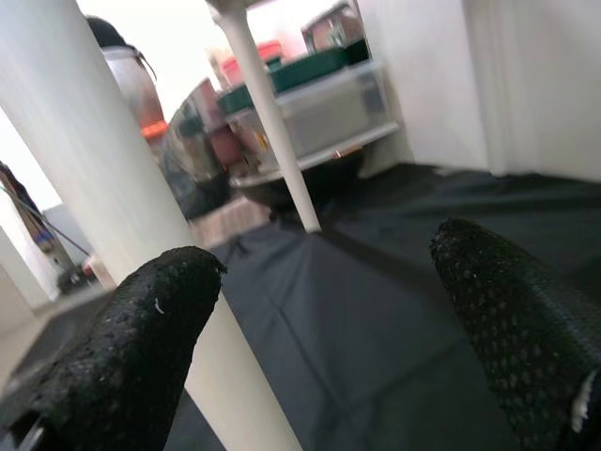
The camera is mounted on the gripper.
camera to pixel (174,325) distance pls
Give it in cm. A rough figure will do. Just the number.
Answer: 7
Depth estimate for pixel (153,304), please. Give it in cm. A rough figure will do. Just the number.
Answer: 7
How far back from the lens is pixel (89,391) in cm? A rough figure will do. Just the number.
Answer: 6
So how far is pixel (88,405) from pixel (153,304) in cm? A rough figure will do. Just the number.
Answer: 2
